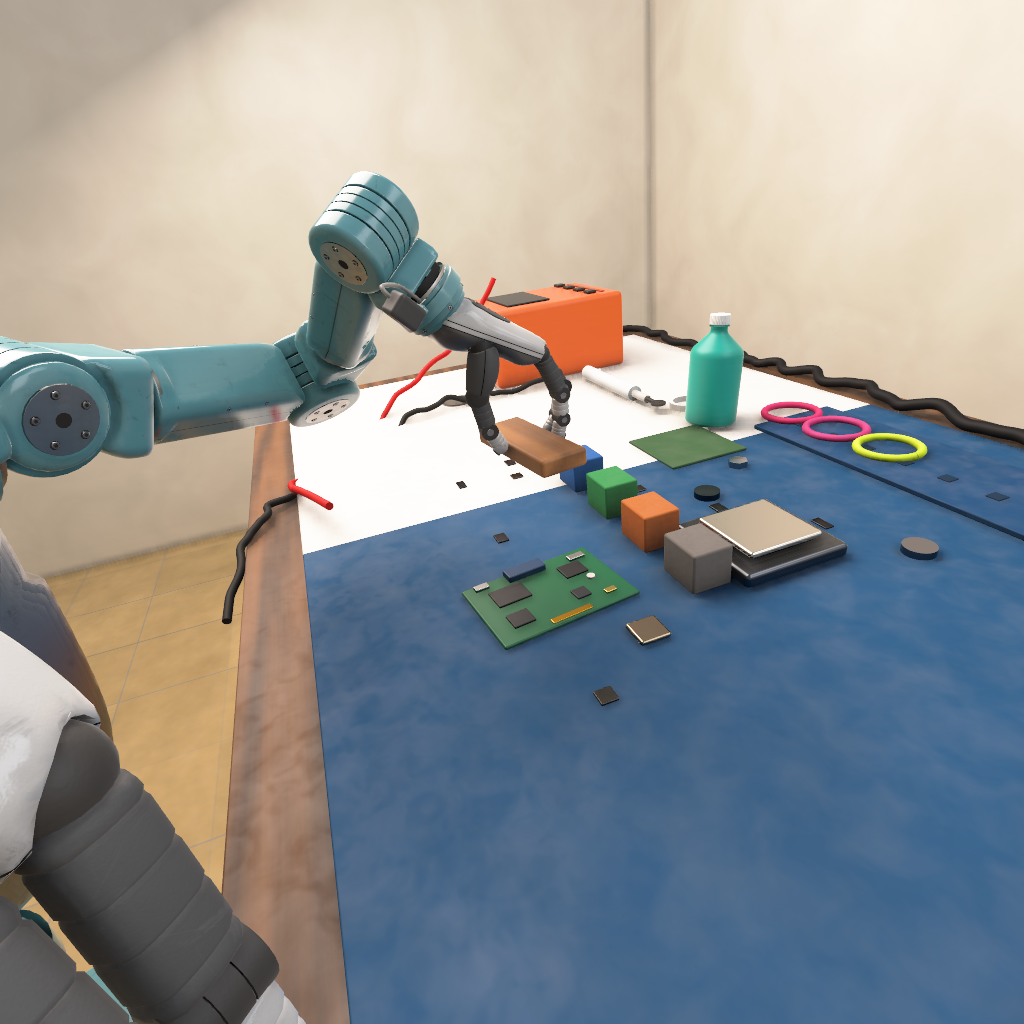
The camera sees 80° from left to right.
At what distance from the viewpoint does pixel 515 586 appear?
27.70 inches

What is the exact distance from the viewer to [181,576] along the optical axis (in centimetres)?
238.2

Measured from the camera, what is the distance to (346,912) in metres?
0.403

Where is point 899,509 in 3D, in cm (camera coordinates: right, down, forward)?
(49.7, -0.3, 77.3)

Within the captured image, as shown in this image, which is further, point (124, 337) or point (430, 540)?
point (124, 337)

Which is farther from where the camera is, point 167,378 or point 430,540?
point 430,540

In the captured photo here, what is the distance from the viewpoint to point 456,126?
2.345m

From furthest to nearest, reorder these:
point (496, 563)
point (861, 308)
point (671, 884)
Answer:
point (861, 308) → point (496, 563) → point (671, 884)

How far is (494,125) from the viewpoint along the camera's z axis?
238.9 cm

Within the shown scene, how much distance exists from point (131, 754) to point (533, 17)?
2822 millimetres

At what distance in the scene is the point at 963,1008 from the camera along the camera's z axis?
322 mm

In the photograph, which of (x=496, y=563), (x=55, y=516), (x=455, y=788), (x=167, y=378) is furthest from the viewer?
(x=55, y=516)

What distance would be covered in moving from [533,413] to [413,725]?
84.6 centimetres

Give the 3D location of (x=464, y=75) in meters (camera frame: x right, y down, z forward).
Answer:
(-0.180, -1.654, 2.286)

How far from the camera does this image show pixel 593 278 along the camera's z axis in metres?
2.782

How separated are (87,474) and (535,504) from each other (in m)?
2.280

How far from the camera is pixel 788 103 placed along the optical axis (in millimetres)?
1916

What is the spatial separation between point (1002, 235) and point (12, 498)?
10.811ft

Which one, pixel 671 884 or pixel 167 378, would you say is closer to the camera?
pixel 671 884

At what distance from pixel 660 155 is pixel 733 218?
559 mm

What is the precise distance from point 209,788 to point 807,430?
1527 mm

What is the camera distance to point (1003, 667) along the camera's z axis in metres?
0.525

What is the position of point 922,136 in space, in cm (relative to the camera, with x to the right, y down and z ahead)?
(106.3, -97.3, 156.2)
